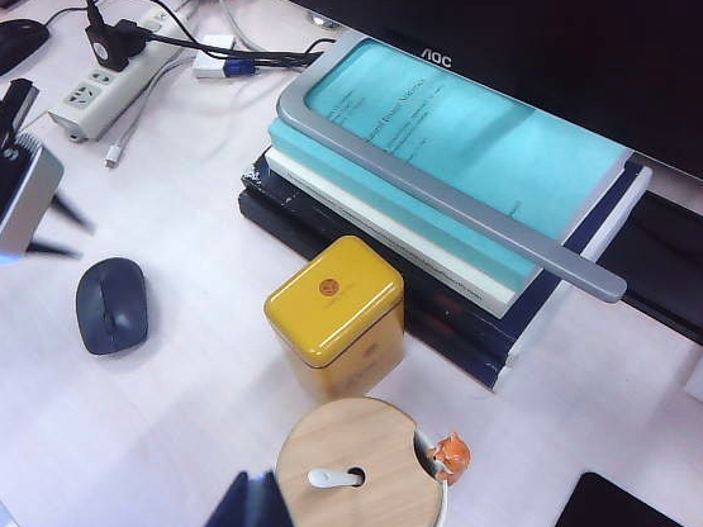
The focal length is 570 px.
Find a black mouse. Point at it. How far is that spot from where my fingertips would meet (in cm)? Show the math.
Where the fingertips would meet: pixel (254, 481), depth ≈ 9.6 cm
Black mouse: pixel (112, 294), depth ≈ 51.9 cm
Ahead = object depth - fingertip depth = 51.9 - 9.6 = 42.3 cm
Right of the fingertips ≈ -16.8 cm
Down from the fingertips ≈ -0.4 cm
Total distance = √(ahead² + right² + down²) = √(42.3² + (-16.8)² + (-0.4)²) = 45.5 cm
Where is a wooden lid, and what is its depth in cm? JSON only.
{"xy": [375, 522], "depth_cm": 34.8}
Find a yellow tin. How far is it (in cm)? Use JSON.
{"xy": [336, 313], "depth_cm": 36.6}
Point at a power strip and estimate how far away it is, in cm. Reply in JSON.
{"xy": [96, 100], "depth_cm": 64.7}
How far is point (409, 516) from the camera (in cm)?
34.8
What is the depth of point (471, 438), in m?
0.443
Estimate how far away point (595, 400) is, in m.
0.444
